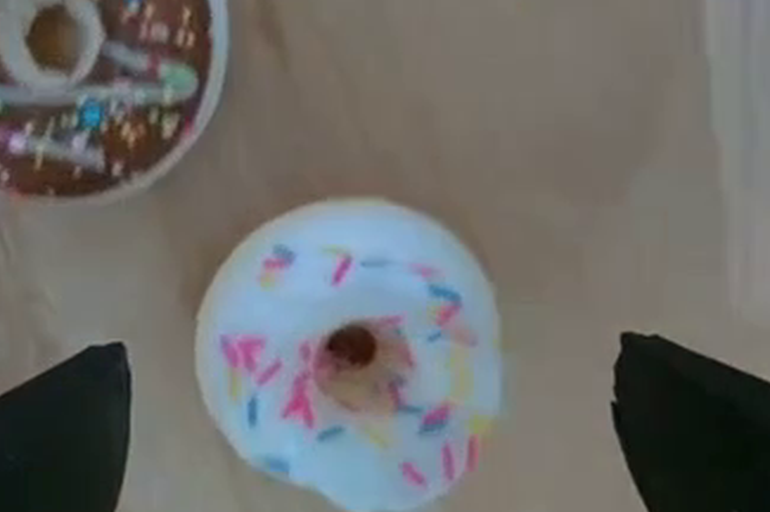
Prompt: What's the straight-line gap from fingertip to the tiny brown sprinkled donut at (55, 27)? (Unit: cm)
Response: Around 6.3 cm, I'd say.

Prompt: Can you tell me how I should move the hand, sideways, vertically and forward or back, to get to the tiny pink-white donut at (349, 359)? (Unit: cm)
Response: 0.2 cm to the left, 0.5 cm down and 0.9 cm forward in the gripper frame.

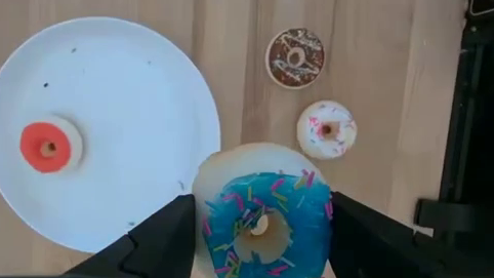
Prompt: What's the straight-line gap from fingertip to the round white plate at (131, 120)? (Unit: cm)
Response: Around 20.2 cm, I'd say.

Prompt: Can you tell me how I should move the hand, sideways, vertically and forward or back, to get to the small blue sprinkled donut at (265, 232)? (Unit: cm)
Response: 0.2 cm to the right, 0.5 cm down and 1.0 cm back in the gripper frame.

